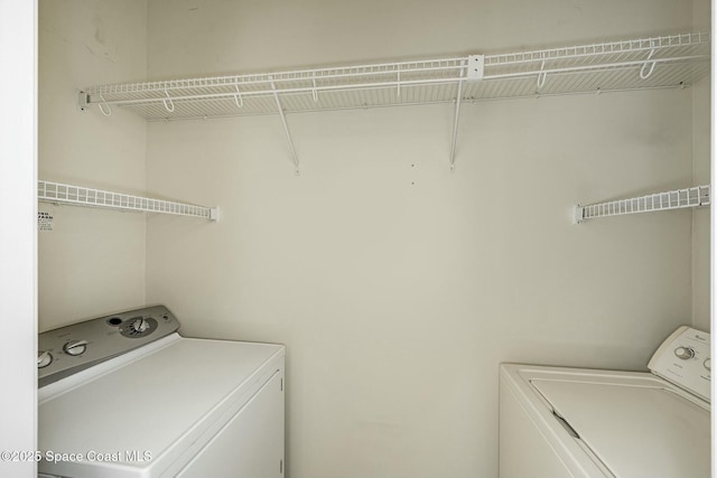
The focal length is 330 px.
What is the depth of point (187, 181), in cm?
151.0
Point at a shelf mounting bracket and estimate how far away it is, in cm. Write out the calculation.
Location: (471, 76)
Edges: (450, 171), (476, 55)
Size in the image = √((476 - 450)² + (171 - 55)²) = 119 px
Real size ≈ 38.6 cm
Depth = focal length × real size / size in the image = 330 × 38.6 / 119 = 107.0 cm
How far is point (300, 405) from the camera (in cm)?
144.5
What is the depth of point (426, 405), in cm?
138.0
